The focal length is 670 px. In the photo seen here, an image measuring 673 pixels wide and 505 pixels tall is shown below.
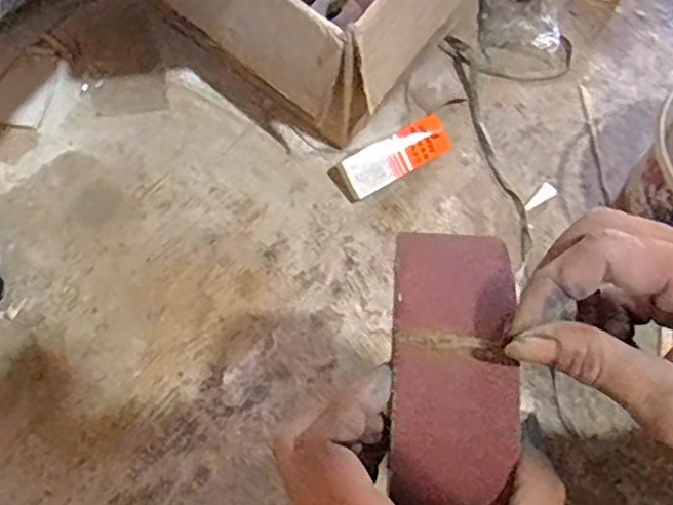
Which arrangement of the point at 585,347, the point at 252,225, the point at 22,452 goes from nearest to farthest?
the point at 585,347 < the point at 22,452 < the point at 252,225

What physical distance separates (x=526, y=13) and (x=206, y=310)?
467 mm

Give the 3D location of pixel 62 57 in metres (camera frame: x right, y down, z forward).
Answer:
(-0.282, -0.199, 0.685)

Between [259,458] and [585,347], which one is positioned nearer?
[585,347]

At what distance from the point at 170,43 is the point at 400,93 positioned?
0.248 m

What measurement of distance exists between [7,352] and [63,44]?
32.1 centimetres

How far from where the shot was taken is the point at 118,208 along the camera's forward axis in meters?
0.631

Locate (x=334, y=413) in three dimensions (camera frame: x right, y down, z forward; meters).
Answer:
(-0.001, 0.058, 0.241)

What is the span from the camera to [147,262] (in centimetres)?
61.3

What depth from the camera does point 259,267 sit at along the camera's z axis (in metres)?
0.614

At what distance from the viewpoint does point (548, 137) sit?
67.6 centimetres

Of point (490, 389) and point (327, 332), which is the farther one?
point (327, 332)

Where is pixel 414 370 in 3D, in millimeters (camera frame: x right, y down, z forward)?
(30, 45, 256)

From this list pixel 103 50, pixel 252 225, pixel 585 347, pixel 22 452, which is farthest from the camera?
pixel 103 50

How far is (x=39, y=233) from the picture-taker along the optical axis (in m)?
0.622

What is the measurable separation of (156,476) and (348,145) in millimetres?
347

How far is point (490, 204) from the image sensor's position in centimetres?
64.1

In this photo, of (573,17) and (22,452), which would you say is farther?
(573,17)

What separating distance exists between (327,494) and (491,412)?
0.070 m

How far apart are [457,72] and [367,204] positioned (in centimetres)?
17.6

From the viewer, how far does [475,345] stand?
0.257 metres

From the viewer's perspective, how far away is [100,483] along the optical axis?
546mm

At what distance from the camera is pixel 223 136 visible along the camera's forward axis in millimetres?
661
